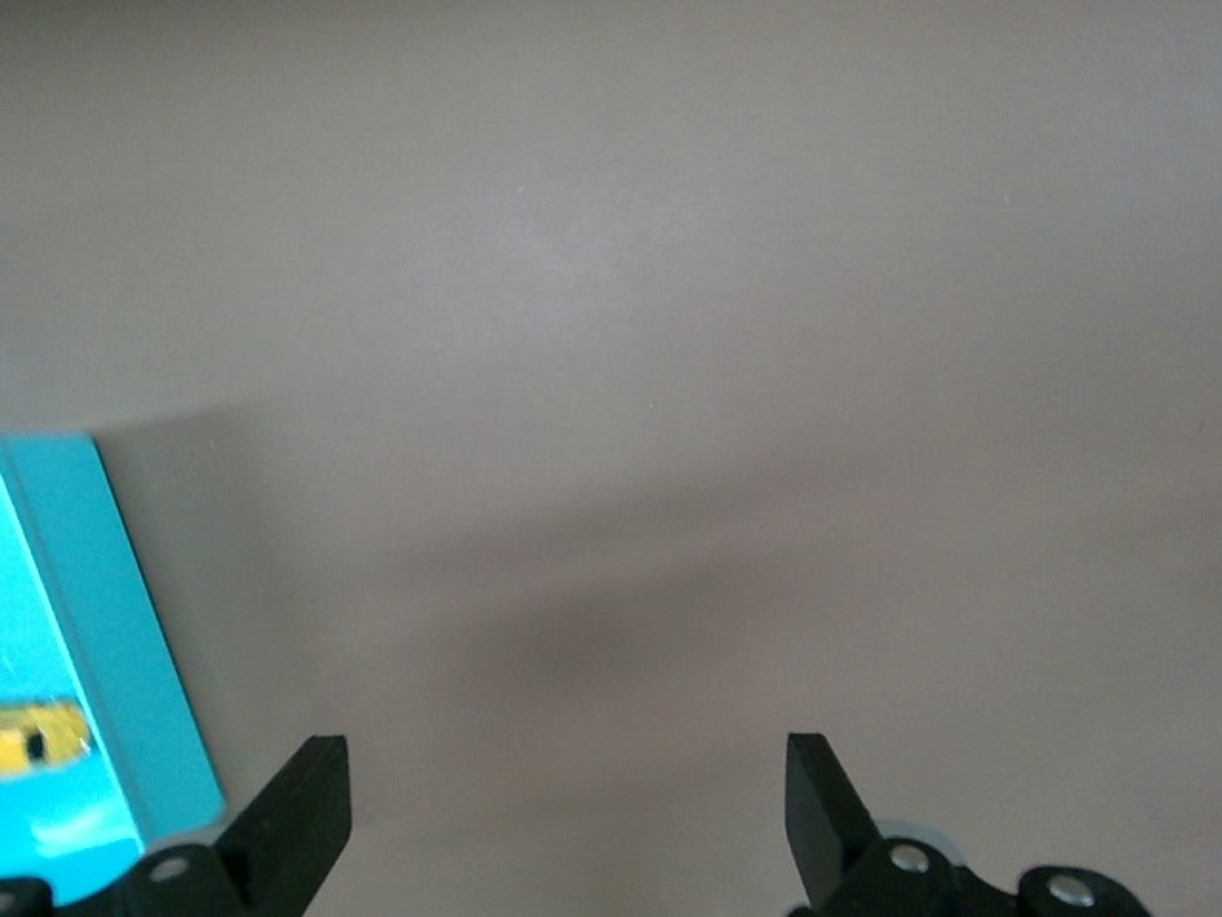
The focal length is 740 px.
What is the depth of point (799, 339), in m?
0.53
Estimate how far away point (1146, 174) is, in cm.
52.5
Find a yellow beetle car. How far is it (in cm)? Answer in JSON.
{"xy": [41, 734], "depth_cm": 51.9}
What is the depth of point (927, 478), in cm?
55.2
